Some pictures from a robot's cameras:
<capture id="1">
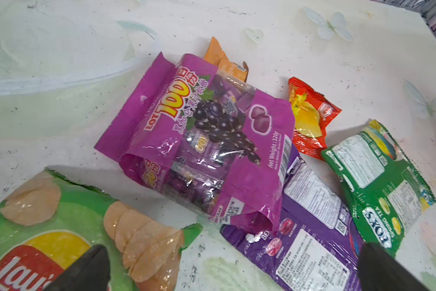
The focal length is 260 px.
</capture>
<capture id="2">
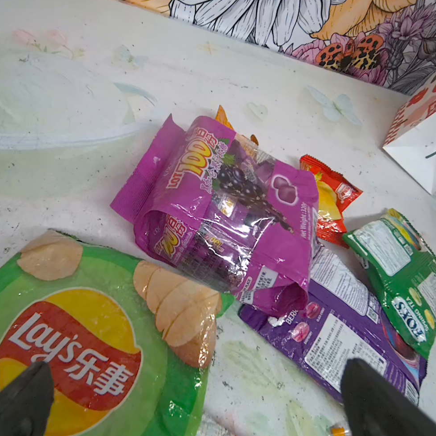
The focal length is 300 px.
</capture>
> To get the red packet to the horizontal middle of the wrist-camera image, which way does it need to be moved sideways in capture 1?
Left.
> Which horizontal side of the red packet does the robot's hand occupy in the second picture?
Left.
